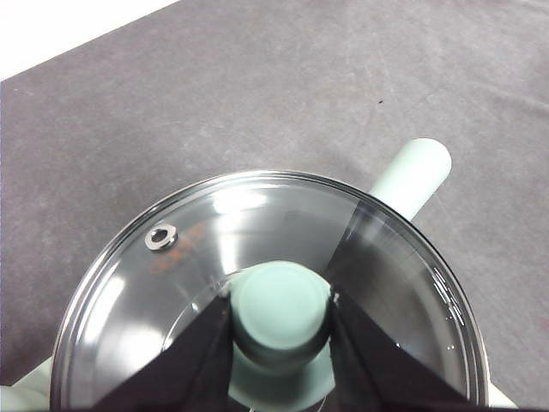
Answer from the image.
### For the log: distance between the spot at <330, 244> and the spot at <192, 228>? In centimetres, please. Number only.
6.3

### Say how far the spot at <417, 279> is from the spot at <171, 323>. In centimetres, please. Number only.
10.4

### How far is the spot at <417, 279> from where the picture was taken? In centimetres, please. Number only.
16.5

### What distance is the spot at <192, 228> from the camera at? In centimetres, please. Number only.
17.1

